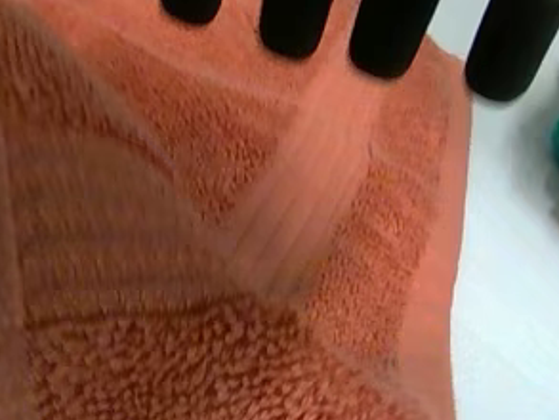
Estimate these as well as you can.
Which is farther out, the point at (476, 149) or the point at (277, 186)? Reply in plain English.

Farther: the point at (476, 149)

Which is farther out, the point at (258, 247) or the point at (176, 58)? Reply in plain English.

Farther: the point at (176, 58)

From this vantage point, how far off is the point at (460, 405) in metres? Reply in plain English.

The camera is 0.218 m from the point at (460, 405).

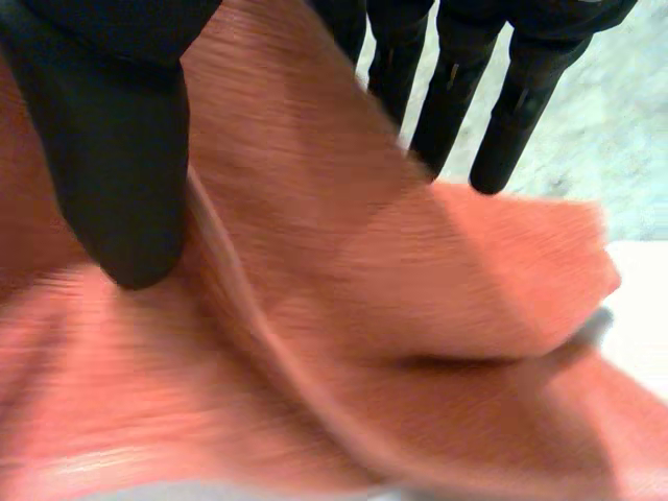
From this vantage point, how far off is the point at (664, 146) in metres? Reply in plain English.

The camera is 0.475 m from the point at (664, 146).

